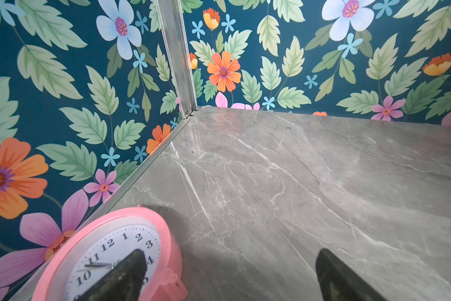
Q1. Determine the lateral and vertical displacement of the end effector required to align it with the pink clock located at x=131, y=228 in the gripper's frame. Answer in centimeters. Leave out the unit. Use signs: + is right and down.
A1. (-10, 5)

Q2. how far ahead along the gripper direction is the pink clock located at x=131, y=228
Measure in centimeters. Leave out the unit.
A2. 7

